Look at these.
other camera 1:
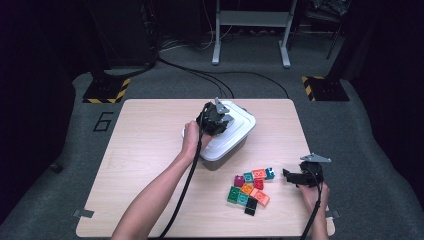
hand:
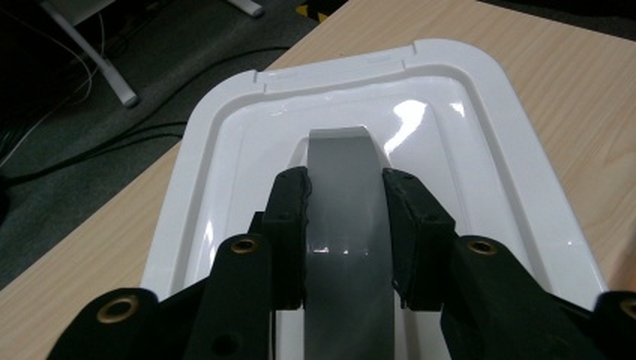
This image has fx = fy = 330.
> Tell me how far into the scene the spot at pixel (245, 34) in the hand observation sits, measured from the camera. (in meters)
1.59 m.
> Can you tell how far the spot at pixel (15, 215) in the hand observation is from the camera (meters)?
1.29 m.
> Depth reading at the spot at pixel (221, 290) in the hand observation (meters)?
0.06 m.
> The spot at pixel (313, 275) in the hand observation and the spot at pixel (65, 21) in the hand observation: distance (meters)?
1.89 m.
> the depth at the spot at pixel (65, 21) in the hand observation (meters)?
1.43 m.
